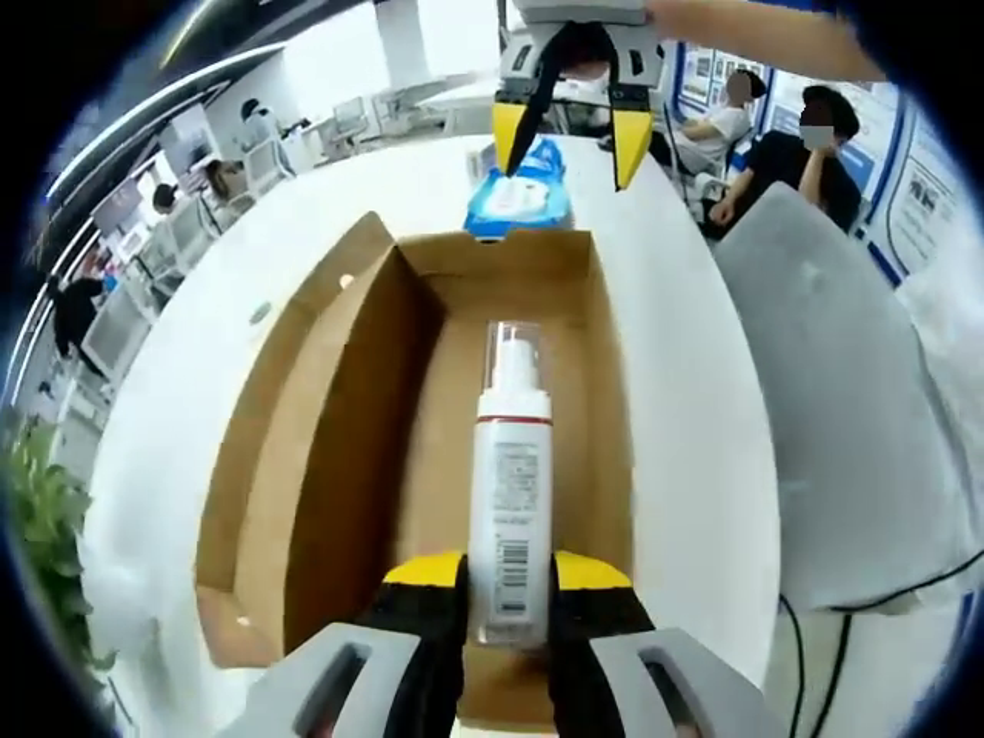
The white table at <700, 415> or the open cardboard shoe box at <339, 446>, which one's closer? The open cardboard shoe box.
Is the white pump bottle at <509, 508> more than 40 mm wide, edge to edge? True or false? False.
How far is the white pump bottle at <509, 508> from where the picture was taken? Approx. 103 mm.
